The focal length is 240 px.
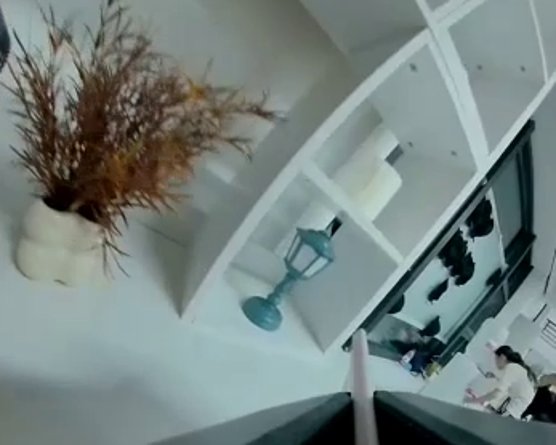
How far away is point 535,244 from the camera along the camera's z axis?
2.004 metres

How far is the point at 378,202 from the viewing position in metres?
0.381

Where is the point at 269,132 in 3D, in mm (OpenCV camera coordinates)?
(-19, -172, 476)

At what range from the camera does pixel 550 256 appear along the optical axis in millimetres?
1870

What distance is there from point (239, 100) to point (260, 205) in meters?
0.307

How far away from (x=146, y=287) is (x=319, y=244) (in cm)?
25.3

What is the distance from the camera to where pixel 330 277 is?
517mm

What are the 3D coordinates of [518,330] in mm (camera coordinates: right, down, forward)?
(3306, 1400, 2047)

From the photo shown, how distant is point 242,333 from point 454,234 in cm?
167.0

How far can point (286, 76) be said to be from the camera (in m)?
0.494

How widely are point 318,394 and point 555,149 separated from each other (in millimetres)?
2417

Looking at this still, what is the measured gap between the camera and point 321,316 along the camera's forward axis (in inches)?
18.74

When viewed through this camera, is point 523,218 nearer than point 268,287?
No

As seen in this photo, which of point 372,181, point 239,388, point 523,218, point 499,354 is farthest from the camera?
point 523,218

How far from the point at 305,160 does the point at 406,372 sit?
2.354 m

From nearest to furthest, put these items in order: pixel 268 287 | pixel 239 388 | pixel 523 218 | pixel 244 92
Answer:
1. pixel 239 388
2. pixel 244 92
3. pixel 268 287
4. pixel 523 218

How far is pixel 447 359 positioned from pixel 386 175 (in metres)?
3.101

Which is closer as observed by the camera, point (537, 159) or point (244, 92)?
point (244, 92)

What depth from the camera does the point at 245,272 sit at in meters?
0.550

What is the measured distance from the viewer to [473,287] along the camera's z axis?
190.4cm

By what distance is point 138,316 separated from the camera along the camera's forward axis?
0.268m

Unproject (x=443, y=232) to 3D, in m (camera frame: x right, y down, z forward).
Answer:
(1.017, 0.026, 1.288)

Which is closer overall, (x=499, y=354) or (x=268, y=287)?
(x=268, y=287)
